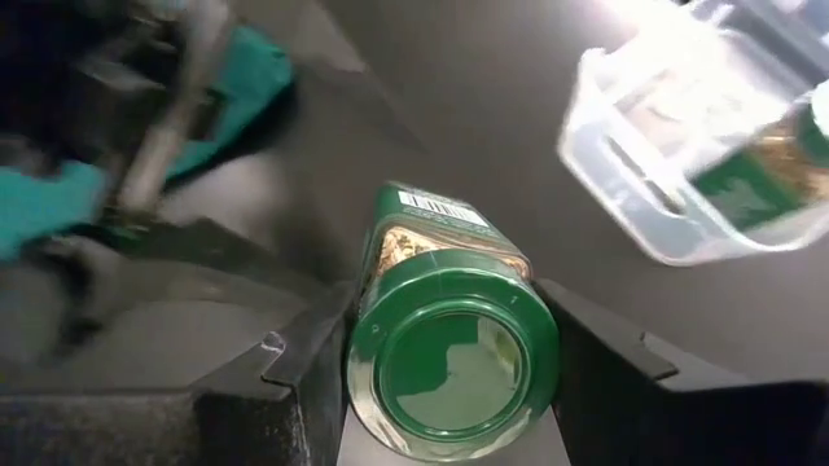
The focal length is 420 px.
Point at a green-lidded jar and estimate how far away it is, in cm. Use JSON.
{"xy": [454, 351], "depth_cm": 8.4}
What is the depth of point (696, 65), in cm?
31.5
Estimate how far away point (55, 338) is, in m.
0.277
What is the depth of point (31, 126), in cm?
11.4
